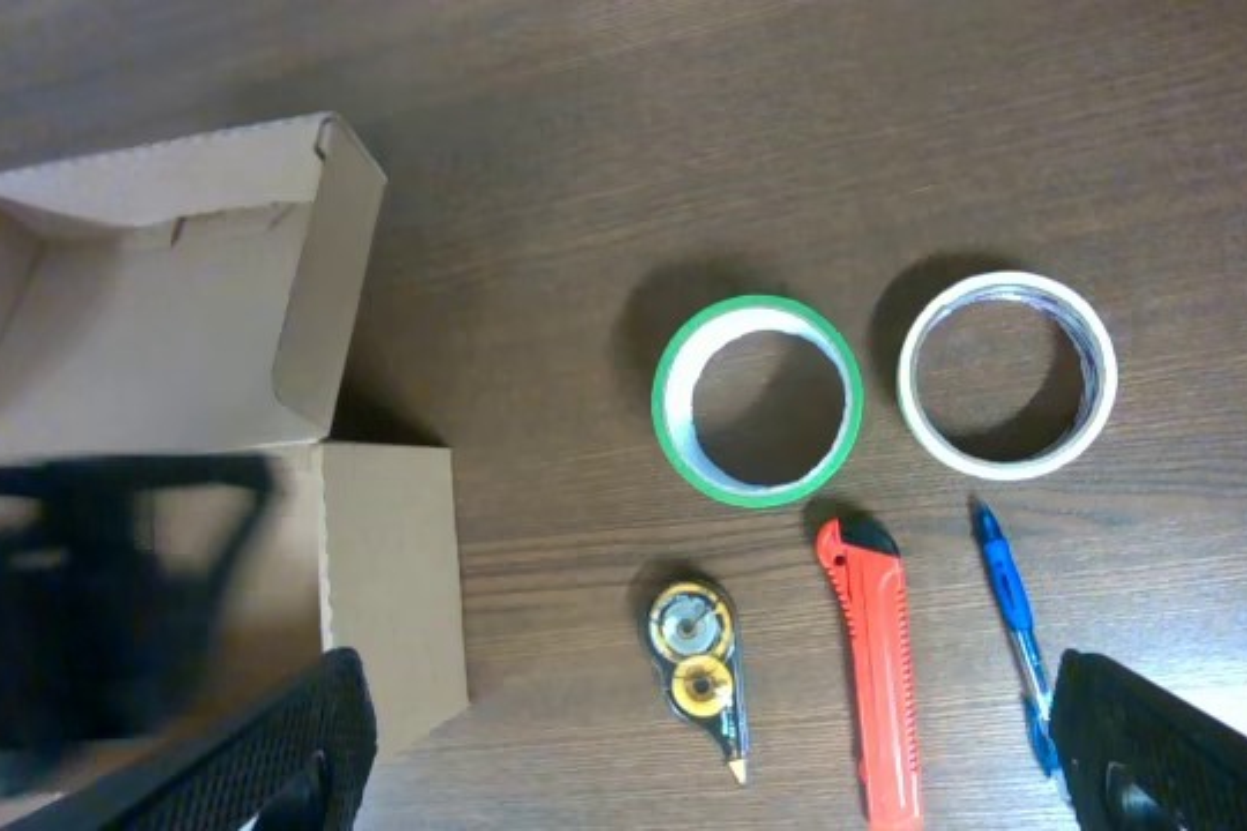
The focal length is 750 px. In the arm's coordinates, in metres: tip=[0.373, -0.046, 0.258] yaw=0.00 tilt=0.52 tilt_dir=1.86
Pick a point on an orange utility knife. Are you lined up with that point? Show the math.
Orange utility knife: at (855, 545)
Spot straight below the gripper: (810, 524)
Gap right in the picture ≈ 0.020 m
Gap up in the picture ≈ -0.008 m
Picture right, in the arm's axes = (cos(yaw), sin(yaw)) = (cos(0.00), sin(0.00)) = (1.000, 0.000)
Picture up, in the arm's axes = (-sin(yaw), cos(yaw)) = (0.000, 1.000)
Move = gap right * picture right + gap up * picture up = 0.020 * (1.000, 0.000) + (-0.008) * (0.000, 1.000) = (0.020, -0.008) m
Target = tip + move = (0.373, -0.046) + (0.020, -0.008) = (0.393, -0.054) m
Distance to move = sqrt(0.020^2 + (-0.008)^2) = 0.022 m
Lined up (within 0.02 m)? 0.022 >= 0.02, so no
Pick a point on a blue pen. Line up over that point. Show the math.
Blue pen: at (1005, 578)
Spot straight below the gripper: (810, 524)
Gap right in the picture ≈ 0.086 m
Gap up in the picture ≈ -0.021 m
Picture right, in the arm's axes = (cos(yaw), sin(yaw)) = (cos(0.00), sin(0.00)) = (1.000, 0.000)
Picture up, in the arm's axes = (-sin(yaw), cos(yaw)) = (0.000, 1.000)
Move = gap right * picture right + gap up * picture up = 0.086 * (1.000, 0.000) + (-0.021) * (0.000, 1.000) = (0.086, -0.021) m
Target = tip + move = (0.373, -0.046) + (0.086, -0.021) = (0.459, -0.067) m
Distance to move = sqrt(0.086^2 + (-0.021)^2) = 0.089 m
Lined up to begin with (within 0.02 m)? 0.089 >= 0.02, so no
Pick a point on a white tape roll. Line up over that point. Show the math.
White tape roll: at (1019, 287)
Spot straight below the gripper: (810, 524)
Gap right in the picture ≈ 0.092 m
Gap up in the picture ≈ 0.107 m
Picture right, in the arm's axes = (cos(yaw), sin(yaw)) = (cos(0.00), sin(0.00)) = (1.000, 0.000)
Picture up, in the arm's axes = (-sin(yaw), cos(yaw)) = (0.000, 1.000)
Move = gap right * picture right + gap up * picture up = 0.092 * (1.000, 0.000) + 0.107 * (0.000, 1.000) = (0.092, 0.107) m
Target = tip + move = (0.373, -0.046) + (0.092, 0.107) = (0.465, 0.061) m
Distance to move = sqrt(0.092^2 + 0.107^2) = 0.141 m
Lined up to begin with (within 0.02 m)? 0.141 >= 0.02, so no
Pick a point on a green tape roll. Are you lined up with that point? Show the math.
Green tape roll: at (758, 312)
Spot straight below the gripper: (810, 524)
Gap right in the picture ≈ -0.020 m
Gap up in the picture ≈ 0.094 m
Picture right, in the arm's axes = (cos(yaw), sin(yaw)) = (cos(0.00), sin(0.00)) = (1.000, 0.000)
Picture up, in the arm's axes = (-sin(yaw), cos(yaw)) = (0.000, 1.000)
Move = gap right * picture right + gap up * picture up = -0.020 * (1.000, 0.000) + 0.094 * (0.000, 1.000) = (-0.020, 0.094) m
Target = tip + move = (0.373, -0.046) + (-0.020, 0.094) = (0.353, 0.048) m
Distance to move = sqrt((-0.020)^2 + 0.094^2) = 0.096 m
Lined up (within 0.02 m)? 0.096 >= 0.02, so no
